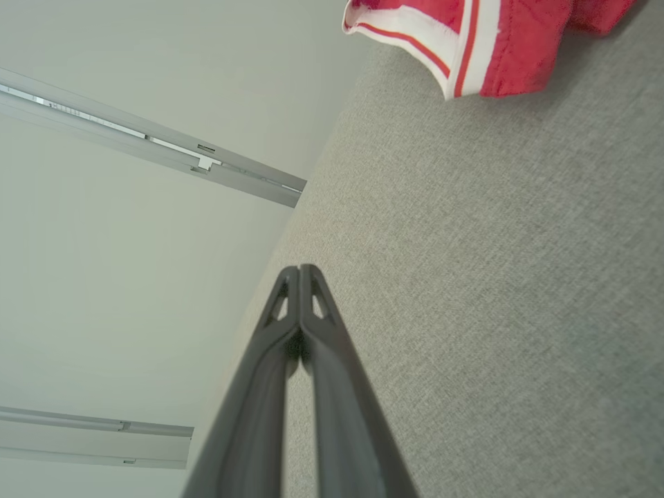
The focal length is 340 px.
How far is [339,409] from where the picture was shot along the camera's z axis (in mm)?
63

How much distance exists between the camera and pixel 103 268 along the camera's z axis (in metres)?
0.75

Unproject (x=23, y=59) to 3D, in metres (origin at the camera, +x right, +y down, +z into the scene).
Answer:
(-0.525, -0.327, 0.505)

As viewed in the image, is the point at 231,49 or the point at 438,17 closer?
the point at 438,17

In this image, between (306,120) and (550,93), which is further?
(306,120)

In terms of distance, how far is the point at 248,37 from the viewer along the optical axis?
590 millimetres

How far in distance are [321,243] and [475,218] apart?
0.533 feet

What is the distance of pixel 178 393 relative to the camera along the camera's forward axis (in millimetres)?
1070

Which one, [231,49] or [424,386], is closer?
[424,386]

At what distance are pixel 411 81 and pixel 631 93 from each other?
0.515ft

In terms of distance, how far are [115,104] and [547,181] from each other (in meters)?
0.70

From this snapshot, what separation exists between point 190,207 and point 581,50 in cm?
71.2

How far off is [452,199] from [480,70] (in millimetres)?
65

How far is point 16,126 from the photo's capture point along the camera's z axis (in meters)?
0.55

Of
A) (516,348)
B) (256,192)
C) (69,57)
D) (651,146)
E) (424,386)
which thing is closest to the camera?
(651,146)

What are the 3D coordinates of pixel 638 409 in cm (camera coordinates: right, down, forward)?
(9.7, 5.1, 11.6)

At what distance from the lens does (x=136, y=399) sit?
40.74 inches

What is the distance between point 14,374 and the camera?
2.806 feet

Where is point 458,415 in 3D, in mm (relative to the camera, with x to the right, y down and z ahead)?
(57, 76, 164)

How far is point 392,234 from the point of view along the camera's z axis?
23.3 centimetres

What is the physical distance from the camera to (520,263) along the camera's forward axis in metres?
0.16

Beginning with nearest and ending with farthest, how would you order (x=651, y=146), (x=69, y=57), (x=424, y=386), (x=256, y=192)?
(x=651, y=146), (x=424, y=386), (x=69, y=57), (x=256, y=192)

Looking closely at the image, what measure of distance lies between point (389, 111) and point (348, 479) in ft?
0.91
